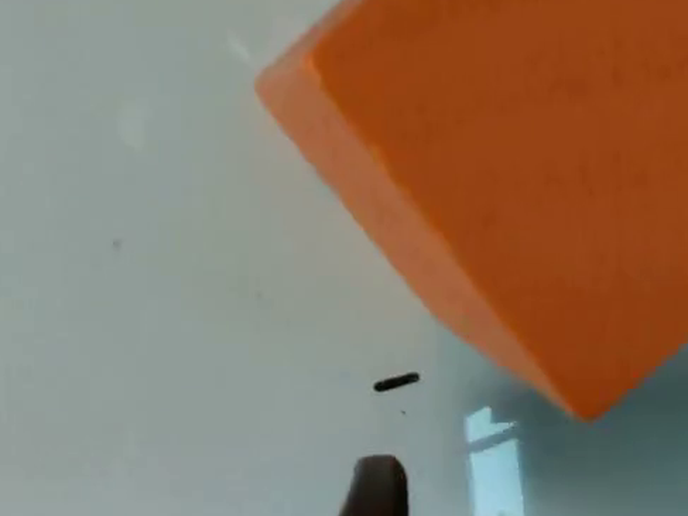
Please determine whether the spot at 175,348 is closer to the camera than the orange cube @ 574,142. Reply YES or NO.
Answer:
NO
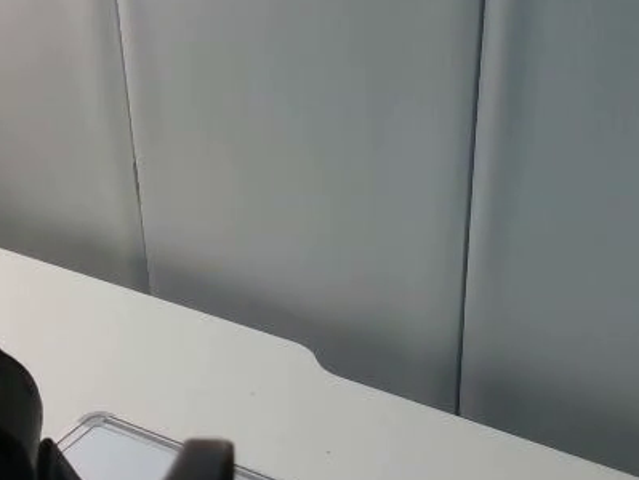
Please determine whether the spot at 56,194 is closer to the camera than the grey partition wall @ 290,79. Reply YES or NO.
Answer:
NO
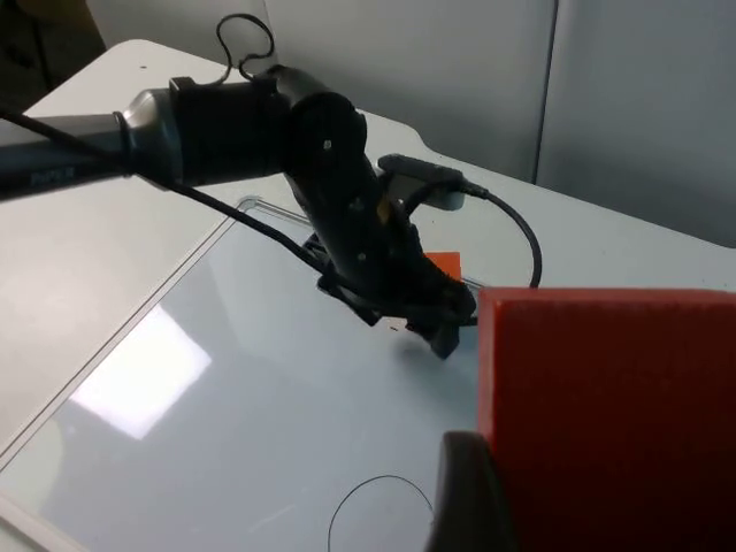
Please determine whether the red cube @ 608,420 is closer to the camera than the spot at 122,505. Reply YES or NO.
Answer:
YES
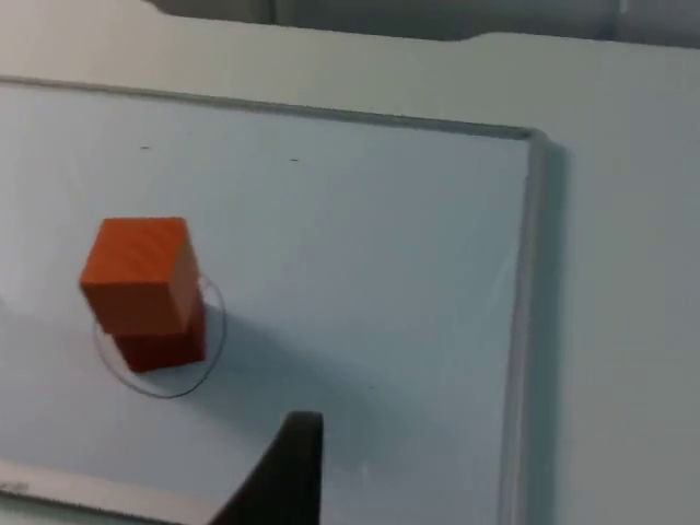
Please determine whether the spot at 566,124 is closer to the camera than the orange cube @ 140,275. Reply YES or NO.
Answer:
NO
